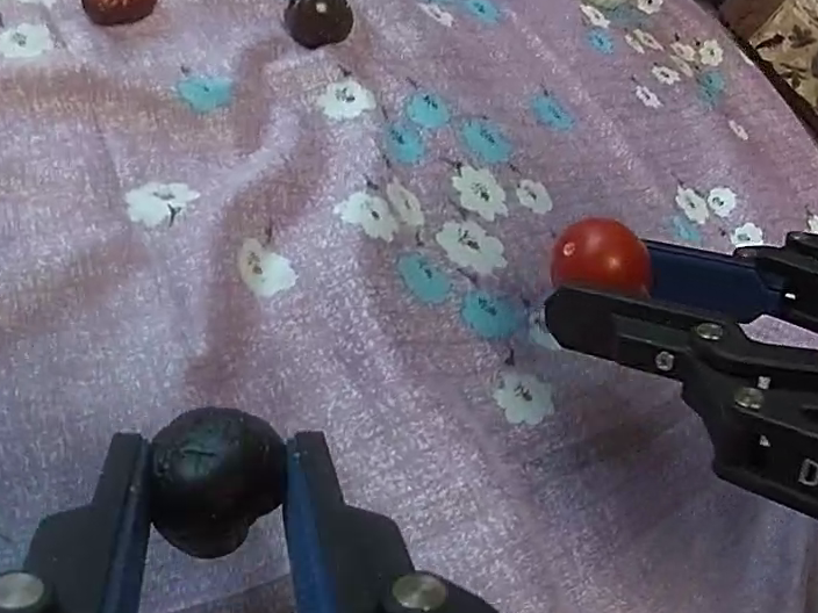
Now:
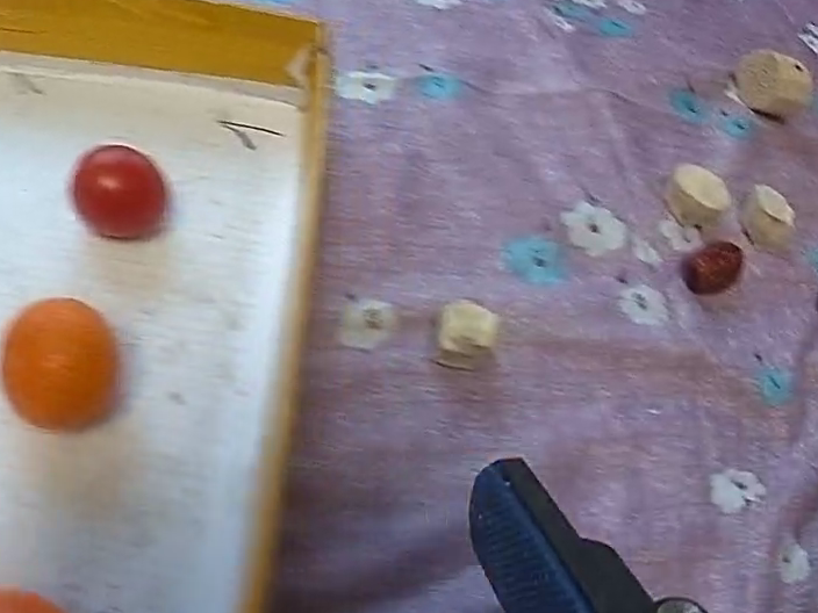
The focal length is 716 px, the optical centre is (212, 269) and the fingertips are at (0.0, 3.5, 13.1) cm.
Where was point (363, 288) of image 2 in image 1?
out of view
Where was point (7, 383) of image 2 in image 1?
out of view
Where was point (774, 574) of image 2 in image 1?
[233, 284]
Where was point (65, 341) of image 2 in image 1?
out of view
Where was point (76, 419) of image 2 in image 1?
out of view
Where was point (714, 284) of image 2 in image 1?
[126, 13]
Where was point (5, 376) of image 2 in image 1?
out of view
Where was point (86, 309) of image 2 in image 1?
out of view
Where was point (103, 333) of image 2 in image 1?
out of view
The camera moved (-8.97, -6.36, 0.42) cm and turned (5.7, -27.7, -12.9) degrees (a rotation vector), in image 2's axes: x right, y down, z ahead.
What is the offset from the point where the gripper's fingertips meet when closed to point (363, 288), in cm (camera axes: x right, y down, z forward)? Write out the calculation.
Match in image 1: out of view, so can't triangulate
Depth ≈ 22.9 cm
Right of the camera = (x - centre x) × depth / focal length = (363 - 212) × 22.9 / 716 = 4.8 cm
Down from the camera = (y - centre y) × depth / focal length = (288 - 269) × 22.9 / 716 = 0.6 cm
From the fingertips = (right, down, depth) - fingertips = (4.8, 0.6, 22.9) - (0.0, 3.5, 13.1) = (4.8, -2.9, 9.8) cm
Between the fingers? no
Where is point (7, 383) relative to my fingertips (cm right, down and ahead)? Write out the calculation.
Match in image 1: out of view, so can't triangulate
Depth ≈ 18.0 cm
Right of the camera ≈ -5.3 cm
Down from the camera ≈ 3.0 cm
From the fingertips = (right, down, depth) - fingertips = (-5.3, 3.0, 18.0) - (0.0, 3.5, 13.1) = (-5.3, -0.5, 4.9) cm
Between the fingers? no
